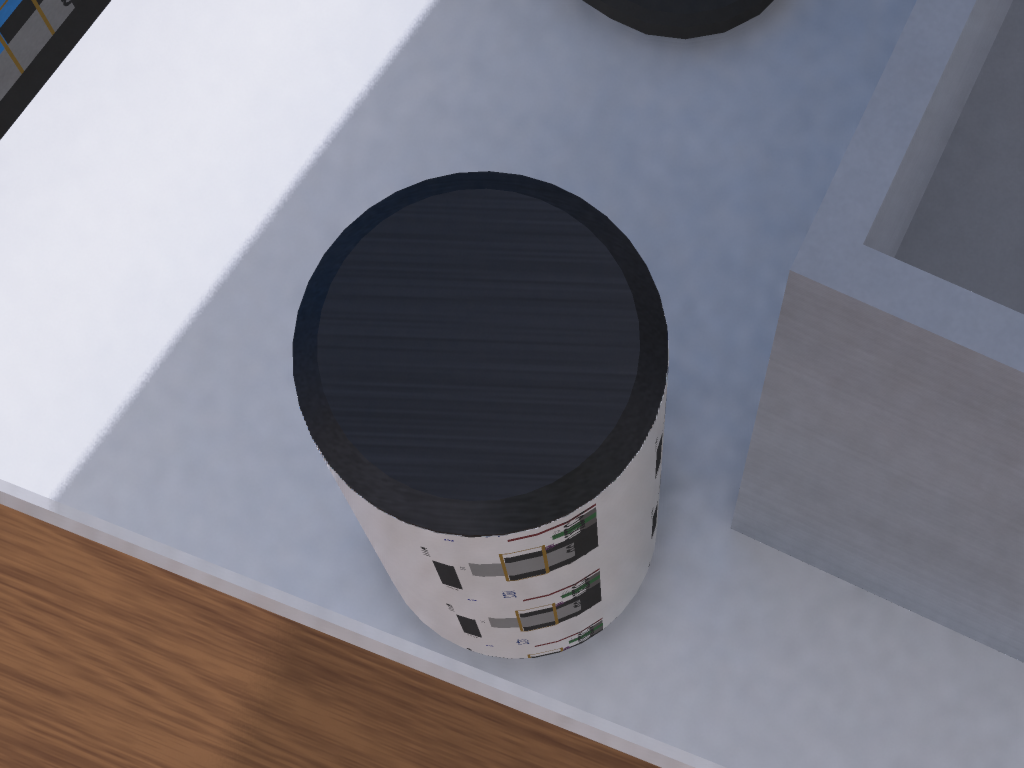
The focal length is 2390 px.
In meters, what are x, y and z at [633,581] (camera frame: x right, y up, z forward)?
(0.022, -0.036, 0.435)

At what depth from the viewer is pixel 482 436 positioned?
1.080 feet

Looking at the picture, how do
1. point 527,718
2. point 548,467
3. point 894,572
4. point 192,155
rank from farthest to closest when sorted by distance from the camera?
point 527,718 → point 192,155 → point 894,572 → point 548,467

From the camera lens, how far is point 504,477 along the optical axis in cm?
32.8

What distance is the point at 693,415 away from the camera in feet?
1.529

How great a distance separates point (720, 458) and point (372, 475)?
14.7 centimetres

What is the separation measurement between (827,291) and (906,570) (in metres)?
0.138

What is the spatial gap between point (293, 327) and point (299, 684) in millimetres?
787

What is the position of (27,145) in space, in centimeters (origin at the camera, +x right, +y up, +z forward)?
(-9.8, 4.8, 48.6)

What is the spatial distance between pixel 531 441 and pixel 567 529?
1.8 centimetres

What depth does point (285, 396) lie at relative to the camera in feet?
1.544

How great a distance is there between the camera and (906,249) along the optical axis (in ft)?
1.540

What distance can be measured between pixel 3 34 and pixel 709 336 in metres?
0.155

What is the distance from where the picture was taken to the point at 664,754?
1.483 ft

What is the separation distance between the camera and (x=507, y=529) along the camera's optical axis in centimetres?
33.0

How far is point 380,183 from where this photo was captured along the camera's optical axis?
1.577 feet

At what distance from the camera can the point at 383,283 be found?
0.335 metres

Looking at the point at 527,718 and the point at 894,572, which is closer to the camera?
the point at 894,572

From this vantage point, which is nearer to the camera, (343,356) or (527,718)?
(343,356)

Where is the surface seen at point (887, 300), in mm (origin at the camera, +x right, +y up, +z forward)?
(46, 10, 294)

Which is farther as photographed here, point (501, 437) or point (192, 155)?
point (192, 155)

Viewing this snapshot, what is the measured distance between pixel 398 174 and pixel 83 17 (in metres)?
0.091

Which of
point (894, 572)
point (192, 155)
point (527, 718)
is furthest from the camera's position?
point (527, 718)
